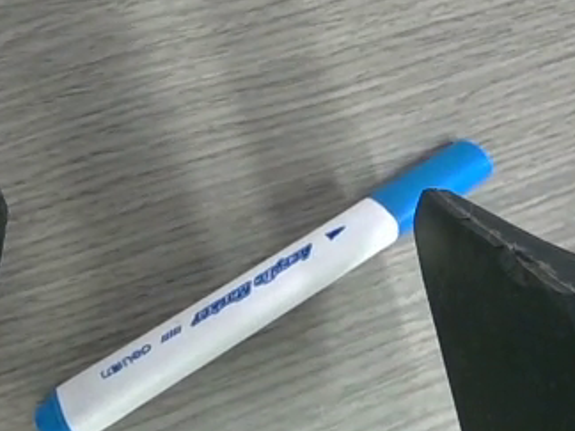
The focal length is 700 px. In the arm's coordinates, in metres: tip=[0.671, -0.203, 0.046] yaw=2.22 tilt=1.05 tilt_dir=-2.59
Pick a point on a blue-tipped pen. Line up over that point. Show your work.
Blue-tipped pen: at (259, 297)
Spot straight below the gripper: (204, 206)
Gap right in the picture ≈ 0.012 m
Gap up in the picture ≈ -0.020 m
Picture right, in the arm's axes = (cos(yaw), sin(yaw)) = (cos(2.22), sin(2.22)) = (-0.605, 0.797)
Picture up, in the arm's axes = (-sin(yaw), cos(yaw)) = (-0.797, -0.605)
Move = gap right * picture right + gap up * picture up = 0.012 * (-0.605, 0.797) + (-0.020) * (-0.797, -0.605) = (0.009, 0.022) m
New position = tip + move = (0.671, -0.203) + (0.009, 0.022) = (0.680, -0.181) m
Distance to move = sqrt(0.009^2 + 0.022^2) = 0.024 m
Lined up already (within 0.02 m)? 0.024 >= 0.02, so no
